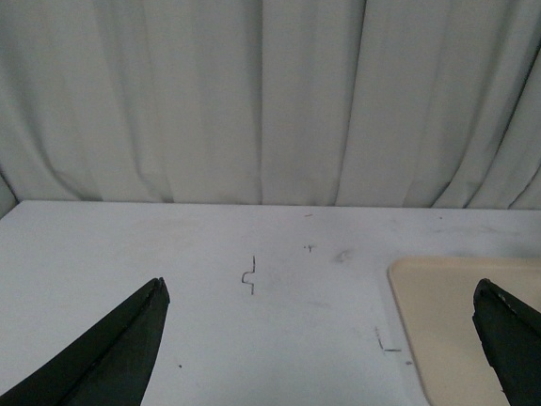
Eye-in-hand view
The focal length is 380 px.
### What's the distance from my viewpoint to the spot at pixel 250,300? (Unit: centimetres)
44 cm.

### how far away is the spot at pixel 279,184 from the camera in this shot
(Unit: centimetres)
Maybe 57 cm.

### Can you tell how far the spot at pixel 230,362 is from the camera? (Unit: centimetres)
Approximately 37 cm.

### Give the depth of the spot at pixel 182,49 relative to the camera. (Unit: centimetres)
It's about 46 cm away.

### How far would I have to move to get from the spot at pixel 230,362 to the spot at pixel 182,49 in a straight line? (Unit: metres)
They're about 0.36 m apart.

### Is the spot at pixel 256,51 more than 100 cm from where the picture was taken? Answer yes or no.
No.

